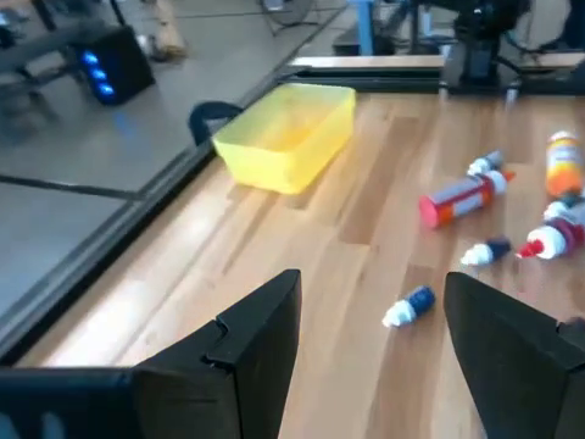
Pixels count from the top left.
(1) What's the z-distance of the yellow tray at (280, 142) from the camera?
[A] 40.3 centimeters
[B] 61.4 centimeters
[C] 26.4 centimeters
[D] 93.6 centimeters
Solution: [B] 61.4 centimeters
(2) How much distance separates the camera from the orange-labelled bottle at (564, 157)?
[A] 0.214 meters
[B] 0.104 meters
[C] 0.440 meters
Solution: [C] 0.440 meters
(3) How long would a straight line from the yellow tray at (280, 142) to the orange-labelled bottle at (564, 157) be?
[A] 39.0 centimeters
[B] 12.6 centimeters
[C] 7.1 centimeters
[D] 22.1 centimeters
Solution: [A] 39.0 centimeters
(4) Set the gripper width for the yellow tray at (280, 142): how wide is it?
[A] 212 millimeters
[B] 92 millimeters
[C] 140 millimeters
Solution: [A] 212 millimeters
